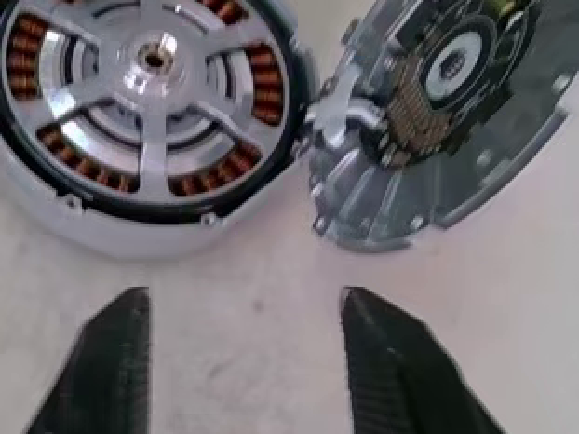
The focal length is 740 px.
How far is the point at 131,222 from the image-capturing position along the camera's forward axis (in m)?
0.171

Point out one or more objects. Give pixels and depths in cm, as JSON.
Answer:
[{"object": "spoked rotor", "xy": [144, 88], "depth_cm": 18.2}, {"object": "motor housing", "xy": [36, 189], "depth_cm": 16.8}, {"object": "lid", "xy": [481, 54], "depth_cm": 15.4}]

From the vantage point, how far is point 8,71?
0.171m

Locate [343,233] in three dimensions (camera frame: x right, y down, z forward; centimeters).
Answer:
(1.1, 0.4, 17.0)

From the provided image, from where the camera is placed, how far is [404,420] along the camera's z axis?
78 millimetres

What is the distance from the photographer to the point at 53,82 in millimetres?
175

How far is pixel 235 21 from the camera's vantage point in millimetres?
204

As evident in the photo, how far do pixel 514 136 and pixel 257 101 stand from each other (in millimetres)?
82

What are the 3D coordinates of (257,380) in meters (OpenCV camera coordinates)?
(-0.009, 0.042, 0.191)

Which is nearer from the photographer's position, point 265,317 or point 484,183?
point 484,183

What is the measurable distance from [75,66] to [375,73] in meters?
0.074

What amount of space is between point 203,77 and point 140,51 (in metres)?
0.018

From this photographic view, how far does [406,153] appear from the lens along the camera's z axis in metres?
0.163

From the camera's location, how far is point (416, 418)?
0.252 feet

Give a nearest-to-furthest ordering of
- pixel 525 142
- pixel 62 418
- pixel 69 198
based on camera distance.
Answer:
pixel 62 418
pixel 525 142
pixel 69 198

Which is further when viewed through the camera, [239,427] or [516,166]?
[239,427]

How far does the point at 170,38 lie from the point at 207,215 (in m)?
0.049

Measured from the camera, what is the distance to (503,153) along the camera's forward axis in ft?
0.437
